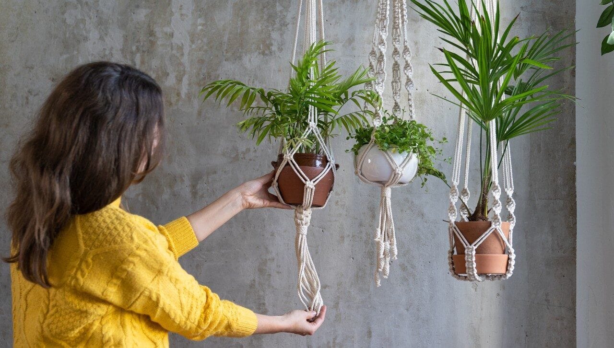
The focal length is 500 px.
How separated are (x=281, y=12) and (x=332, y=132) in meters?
0.61

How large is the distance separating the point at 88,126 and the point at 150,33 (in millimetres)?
1364

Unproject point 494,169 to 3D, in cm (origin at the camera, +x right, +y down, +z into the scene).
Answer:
(63, -2, 165)

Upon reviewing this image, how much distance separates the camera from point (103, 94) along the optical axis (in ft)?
3.63

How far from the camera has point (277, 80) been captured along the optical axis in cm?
231

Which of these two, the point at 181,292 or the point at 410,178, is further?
the point at 410,178

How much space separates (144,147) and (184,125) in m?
1.17

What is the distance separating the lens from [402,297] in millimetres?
2277

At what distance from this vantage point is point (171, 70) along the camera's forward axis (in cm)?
231

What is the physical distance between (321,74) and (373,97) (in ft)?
0.62

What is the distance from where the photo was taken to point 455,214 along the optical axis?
1715mm

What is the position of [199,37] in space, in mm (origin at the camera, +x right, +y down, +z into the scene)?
(-502, -640, 2320)

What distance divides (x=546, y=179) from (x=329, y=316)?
121 cm

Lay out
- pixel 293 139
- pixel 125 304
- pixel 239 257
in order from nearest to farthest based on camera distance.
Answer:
pixel 125 304 < pixel 293 139 < pixel 239 257

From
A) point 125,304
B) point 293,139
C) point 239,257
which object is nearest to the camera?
point 125,304

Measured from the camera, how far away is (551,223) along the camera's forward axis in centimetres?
233

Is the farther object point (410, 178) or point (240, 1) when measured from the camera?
point (240, 1)

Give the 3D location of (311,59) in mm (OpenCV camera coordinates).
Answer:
(15, -366, 1582)

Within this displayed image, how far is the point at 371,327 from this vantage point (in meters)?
2.26

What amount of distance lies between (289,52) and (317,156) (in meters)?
0.86

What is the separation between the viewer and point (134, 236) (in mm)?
1127

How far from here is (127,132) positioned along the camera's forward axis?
44.0 inches

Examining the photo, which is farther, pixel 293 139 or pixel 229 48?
pixel 229 48
